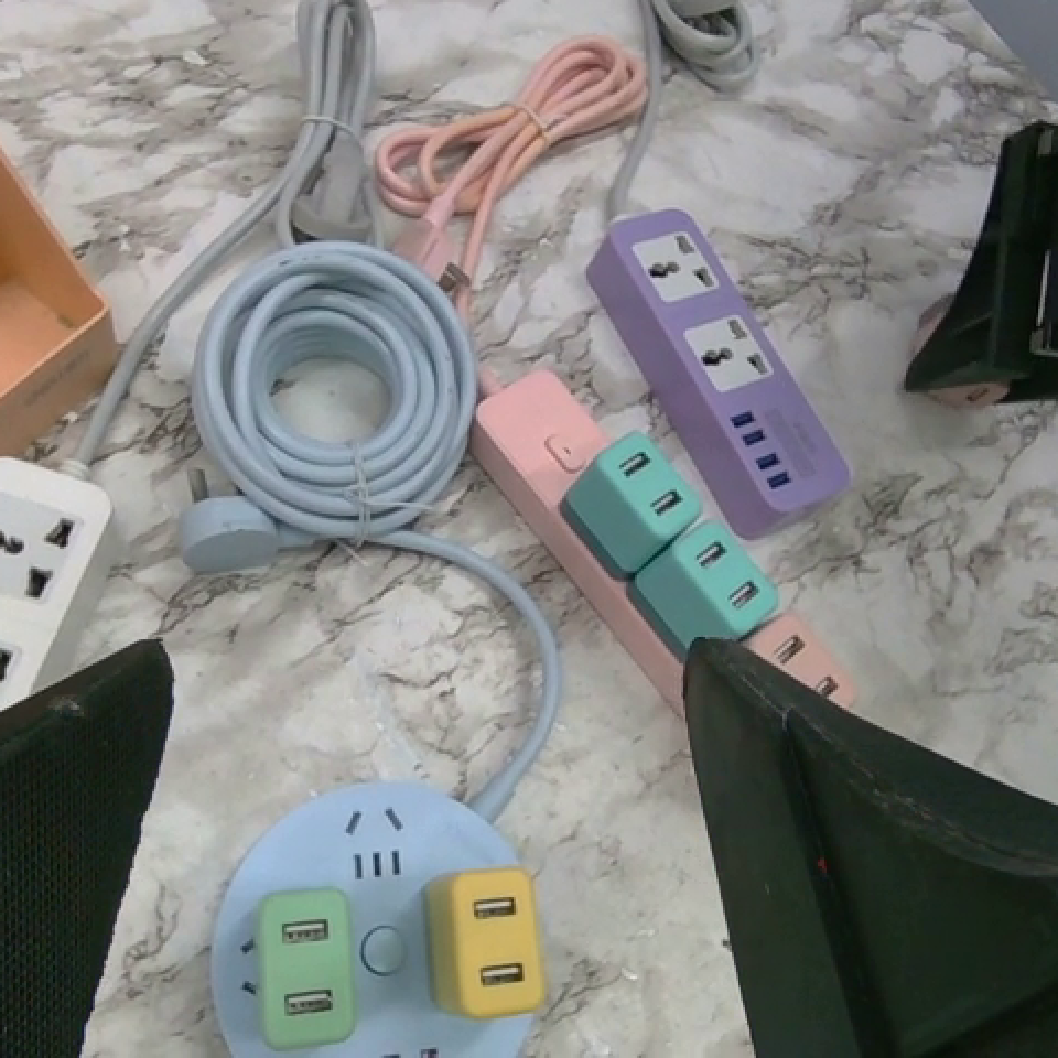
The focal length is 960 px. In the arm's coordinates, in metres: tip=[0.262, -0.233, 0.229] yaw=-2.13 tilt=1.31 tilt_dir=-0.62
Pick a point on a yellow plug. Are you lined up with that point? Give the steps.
Yellow plug: at (481, 902)
Where the gripper would land, going straight down: (311, 823)
Gap right in the image ≈ 0.046 m
Gap up in the image ≈ -0.027 m
Image right, in the arm's axes = (cos(yaw), sin(yaw)) = (cos(-2.13), sin(-2.13)) = (-0.531, -0.848)
Image up, in the arm's axes = (-sin(yaw), cos(yaw)) = (0.848, -0.531)
Move = gap right · image right + gap up · image up = 0.046 · (-0.531, -0.848) + (-0.027) · (0.848, -0.531) = (-0.047, -0.025) m
Target = tip + move = (0.262, -0.233) + (-0.047, -0.025) = (0.215, -0.258) m
Length of the move = √((-0.047)² + (-0.025)²) = 0.053 m
Lined up (within 0.02 m)? 0.053 ≥ 0.02, so no
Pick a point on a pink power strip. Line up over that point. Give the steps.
Pink power strip: at (538, 439)
Where the gripper would land, going straight down: (311, 823)
Gap right in the image ≈ 0.082 m
Gap up in the image ≈ 0.155 m
Image right, in the arm's axes = (cos(yaw), sin(yaw)) = (cos(-2.13), sin(-2.13)) = (-0.531, -0.848)
Image up, in the arm's axes = (-sin(yaw), cos(yaw)) = (0.848, -0.531)
Move = gap right · image right + gap up · image up = 0.082 · (-0.531, -0.848) + 0.155 · (0.848, -0.531) = (0.088, -0.152) m
Target = tip + move = (0.262, -0.233) + (0.088, -0.152) = (0.350, -0.385) m
Length of the move = √(0.088² + (-0.152)²) = 0.176 m
Lined up before moving (within 0.02 m)? 0.176 ≥ 0.02, so no
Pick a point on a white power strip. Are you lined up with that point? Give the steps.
White power strip: at (1, 605)
Where the gripper would land, going straight down: (311, 823)
Gap right in the image ≈ -0.107 m
Gap up in the image ≈ 0.066 m
Image right, in the arm's axes = (cos(yaw), sin(yaw)) = (cos(-2.13), sin(-2.13)) = (-0.531, -0.848)
Image up, in the arm's axes = (-sin(yaw), cos(yaw)) = (0.848, -0.531)
Move = gap right · image right + gap up · image up = -0.107 · (-0.531, -0.848) + 0.066 · (0.848, -0.531) = (0.113, 0.056) m
Target = tip + move = (0.262, -0.233) + (0.113, 0.056) = (0.375, -0.177) m
Length of the move = √(0.113² + 0.056²) = 0.126 m
Lined up (within 0.02 m)? 0.126 ≥ 0.02, so no
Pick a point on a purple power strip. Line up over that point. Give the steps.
Purple power strip: at (728, 391)
Where the gripper would land, going straight down: (311, 823)
Gap right in the image ≈ 0.170 m
Gap up in the image ≈ 0.190 m
Image right, in the arm's axes = (cos(yaw), sin(yaw)) = (cos(-2.13), sin(-2.13)) = (-0.531, -0.848)
Image up, in the arm's axes = (-sin(yaw), cos(yaw)) = (0.848, -0.531)
Move = gap right · image right + gap up · image up = 0.170 · (-0.531, -0.848) + 0.190 · (0.848, -0.531) = (0.071, -0.245) m
Target = tip + move = (0.262, -0.233) + (0.071, -0.245) = (0.333, -0.478) m
Length of the move = √(0.071² + (-0.245)²) = 0.255 m
Lined up before moving (within 0.02 m)? 0.255 ≥ 0.02, so no
